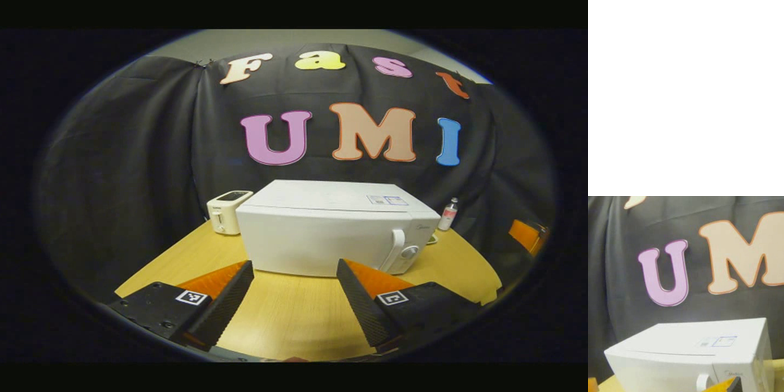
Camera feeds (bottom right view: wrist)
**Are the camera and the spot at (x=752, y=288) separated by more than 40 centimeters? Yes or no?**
Yes.

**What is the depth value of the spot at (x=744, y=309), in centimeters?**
Approx. 70.4 centimeters.

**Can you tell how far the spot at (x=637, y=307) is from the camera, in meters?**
Approx. 0.975 meters.

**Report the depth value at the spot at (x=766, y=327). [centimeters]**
Approx. 50.2 centimeters.

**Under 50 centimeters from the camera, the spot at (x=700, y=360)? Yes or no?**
Yes.

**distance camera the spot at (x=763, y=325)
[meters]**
Approx. 0.473 meters.

